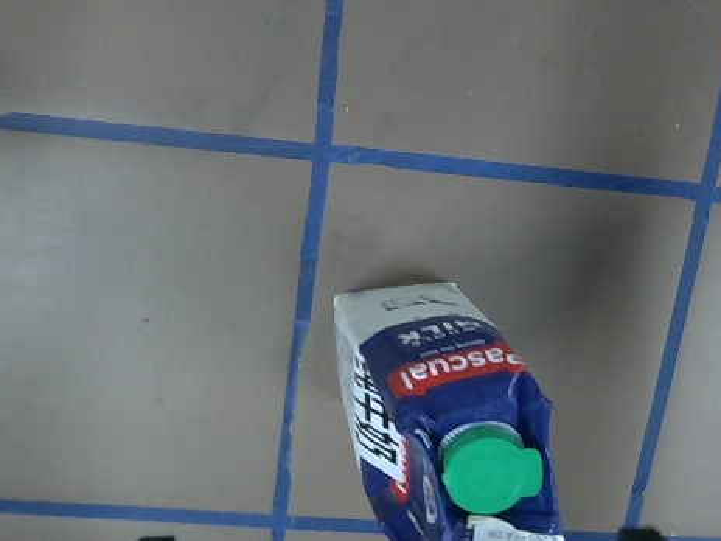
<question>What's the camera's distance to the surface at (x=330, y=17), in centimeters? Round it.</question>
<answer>40 cm</answer>
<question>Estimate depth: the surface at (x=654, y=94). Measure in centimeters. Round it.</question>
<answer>43 cm</answer>
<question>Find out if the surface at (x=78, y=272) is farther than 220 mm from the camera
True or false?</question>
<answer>true</answer>
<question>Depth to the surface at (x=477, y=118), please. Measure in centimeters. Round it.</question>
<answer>42 cm</answer>
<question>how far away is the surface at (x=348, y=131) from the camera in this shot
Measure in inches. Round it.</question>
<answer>16 in</answer>
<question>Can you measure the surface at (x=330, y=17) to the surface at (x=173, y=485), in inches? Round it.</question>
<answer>12 in</answer>
